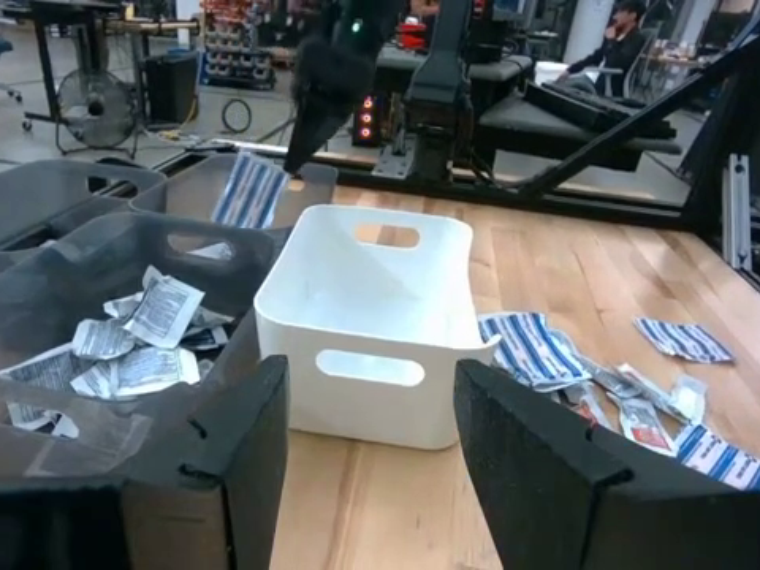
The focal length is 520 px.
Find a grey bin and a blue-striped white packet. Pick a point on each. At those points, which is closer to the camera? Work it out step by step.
Grey bin: at (18, 315), depth ≈ 31.9 cm
Blue-striped white packet: at (683, 341), depth ≈ 44.0 cm
Depths: 31.9 < 44.0
Closer to the camera: grey bin
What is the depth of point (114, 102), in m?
3.401
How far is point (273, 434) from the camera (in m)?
0.085
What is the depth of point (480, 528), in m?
0.270
